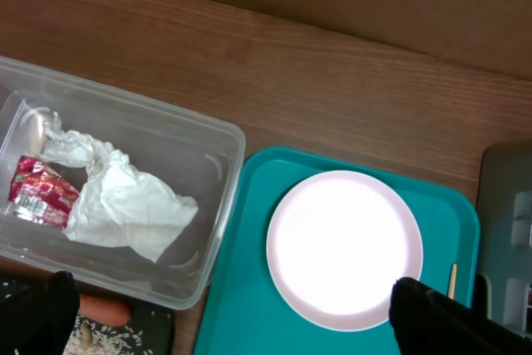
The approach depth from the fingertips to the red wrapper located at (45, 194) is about two hundred sixty millimetres.
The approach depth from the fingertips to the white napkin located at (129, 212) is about two hundred forty-seven millimetres.
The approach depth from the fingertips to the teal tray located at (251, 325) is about two hundred two millimetres.
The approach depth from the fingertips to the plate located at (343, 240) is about two hundred fifty-eight millimetres.
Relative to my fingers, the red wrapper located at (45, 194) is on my left.
